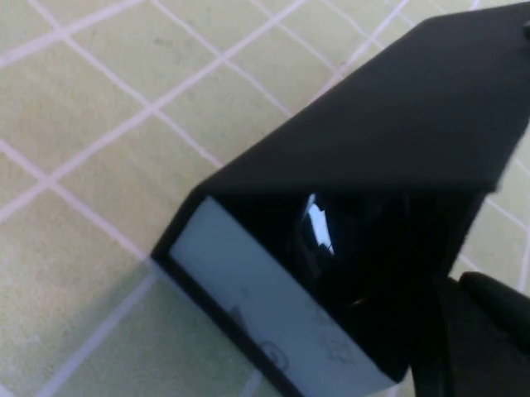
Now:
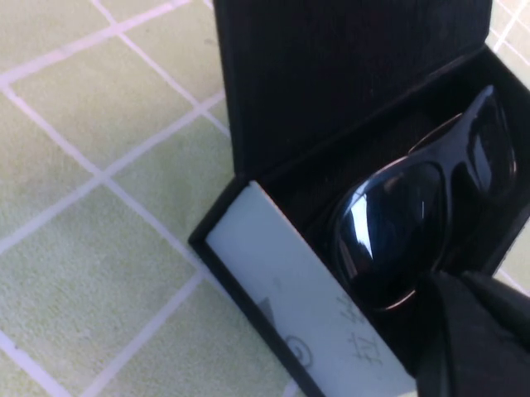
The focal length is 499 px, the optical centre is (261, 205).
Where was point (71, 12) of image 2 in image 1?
[14, 18]
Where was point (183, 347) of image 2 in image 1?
[137, 348]
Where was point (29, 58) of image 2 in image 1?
out of view
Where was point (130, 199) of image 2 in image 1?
[78, 203]
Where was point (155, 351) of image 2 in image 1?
[108, 354]
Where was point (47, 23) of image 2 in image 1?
out of view
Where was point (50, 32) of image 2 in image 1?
out of view
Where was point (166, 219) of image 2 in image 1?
[117, 221]
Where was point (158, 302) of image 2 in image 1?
[110, 304]
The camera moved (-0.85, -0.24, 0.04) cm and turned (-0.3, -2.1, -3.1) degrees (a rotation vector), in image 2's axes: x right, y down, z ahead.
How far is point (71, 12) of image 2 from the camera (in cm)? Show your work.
Match in image 1: (14, 18)
Lens distortion: small
Corrected for the turn = (14, 18) rotated by (0.3, 2.1, 3.1) degrees = (46, 6)
Disparity in x = 46 - 71 = -25 px
Pixels from centre = 46 - 261 = -215 px
Depth = (focal length * move right - pixels from centre * move ahead) / disparity = (499 * (-0.85) - (-215) * 0.04) / (-25) = (-424.15 - (-8.6)) / (-25) = -415.55 / (-25) = 16.6 cm
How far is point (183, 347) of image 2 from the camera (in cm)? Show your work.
Match in image 1: (137, 348)
Lens distortion: small
Corrected for the turn = (137, 348) rotated by (0.3, 2.1, 3.1) degrees = (149, 338)
Disparity in x = 149 - 183 = -34 px
Pixels from centre = 149 - 261 = -112 px
Depth = (focal length * move right - pixels from centre * move ahead) / disparity = (499 * (-0.85) - (-112) * 0.04) / (-34) = (-424.15 - (-4.48)) / (-34) = -419.67 / (-34) = 12.3 cm
